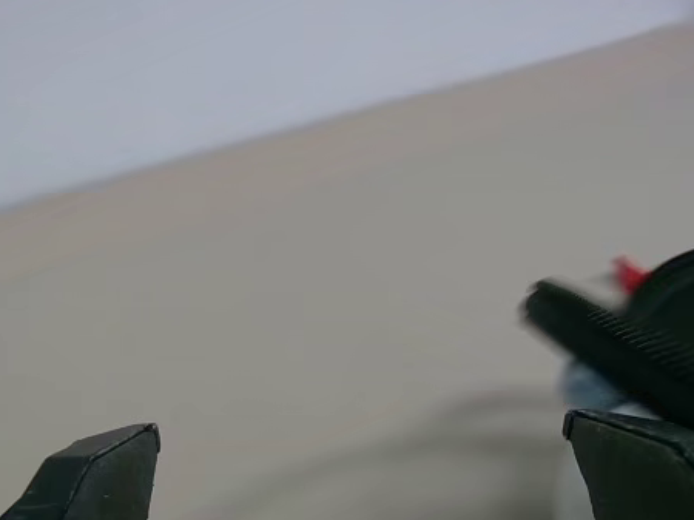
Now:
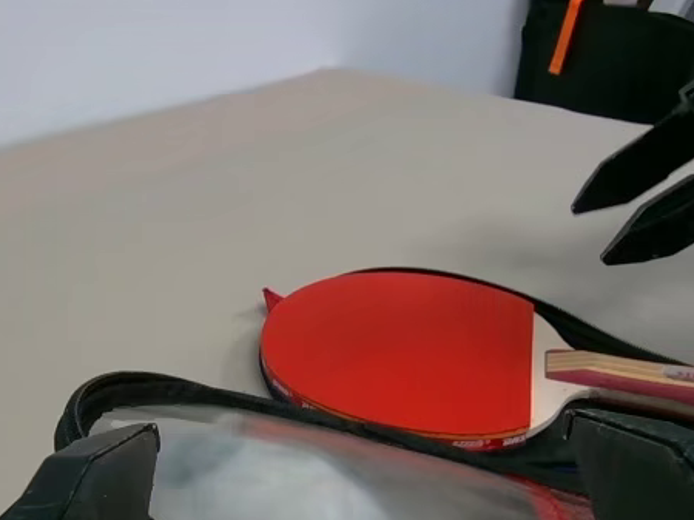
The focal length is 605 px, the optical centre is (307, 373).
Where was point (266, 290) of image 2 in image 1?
[623, 271]
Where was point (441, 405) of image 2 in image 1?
out of view
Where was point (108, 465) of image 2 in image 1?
on the gripper
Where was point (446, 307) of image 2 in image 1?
out of view
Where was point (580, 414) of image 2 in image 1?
on the gripper
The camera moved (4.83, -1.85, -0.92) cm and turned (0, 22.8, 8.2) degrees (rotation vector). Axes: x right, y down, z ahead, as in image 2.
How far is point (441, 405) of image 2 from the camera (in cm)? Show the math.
Same point in image 1: out of view, so can't triangulate
Estimated depth ≈ 28.4 cm
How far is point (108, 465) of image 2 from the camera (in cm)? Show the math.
Same point in image 1: it moves with the camera, so can't triangulate
Estimated depth ≈ 8.1 cm
